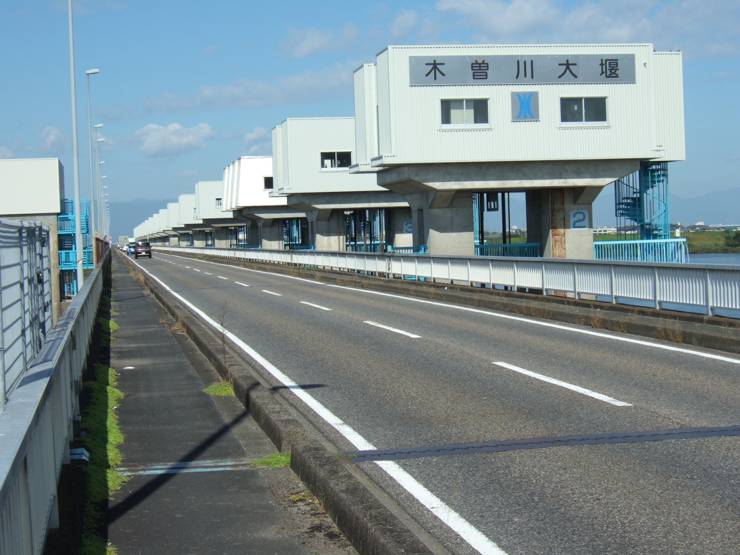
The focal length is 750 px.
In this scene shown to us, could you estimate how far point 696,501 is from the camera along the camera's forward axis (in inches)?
198

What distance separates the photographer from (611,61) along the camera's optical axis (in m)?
31.3

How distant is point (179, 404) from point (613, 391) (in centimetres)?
502

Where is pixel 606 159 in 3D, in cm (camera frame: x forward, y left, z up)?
(3169, -994, 494)

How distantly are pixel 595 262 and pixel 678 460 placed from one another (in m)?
10.6

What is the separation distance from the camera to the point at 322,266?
4004 cm

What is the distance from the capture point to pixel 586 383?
912cm

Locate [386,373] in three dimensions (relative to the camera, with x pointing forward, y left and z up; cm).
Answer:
(1030, -22, -130)

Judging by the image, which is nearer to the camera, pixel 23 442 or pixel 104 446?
pixel 23 442

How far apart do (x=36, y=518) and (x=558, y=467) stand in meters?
3.77

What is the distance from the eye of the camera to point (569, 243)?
3281 cm

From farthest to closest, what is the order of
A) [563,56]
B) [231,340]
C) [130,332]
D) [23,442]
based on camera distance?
[563,56] → [130,332] → [231,340] → [23,442]

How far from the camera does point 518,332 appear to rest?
14252mm

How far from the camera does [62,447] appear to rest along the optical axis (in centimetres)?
523

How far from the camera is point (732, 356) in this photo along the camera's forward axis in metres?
10.9

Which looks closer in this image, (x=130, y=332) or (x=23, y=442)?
(x=23, y=442)

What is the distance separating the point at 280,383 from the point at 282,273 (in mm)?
32014

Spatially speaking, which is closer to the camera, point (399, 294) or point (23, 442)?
point (23, 442)

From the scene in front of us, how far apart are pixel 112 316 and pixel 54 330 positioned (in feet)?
42.7

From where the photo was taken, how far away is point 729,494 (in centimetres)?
512

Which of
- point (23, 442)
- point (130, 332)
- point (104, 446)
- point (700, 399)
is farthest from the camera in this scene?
point (130, 332)

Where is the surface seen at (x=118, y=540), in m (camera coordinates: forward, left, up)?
(4.75, 1.58, -1.65)

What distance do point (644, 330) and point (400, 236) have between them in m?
45.8
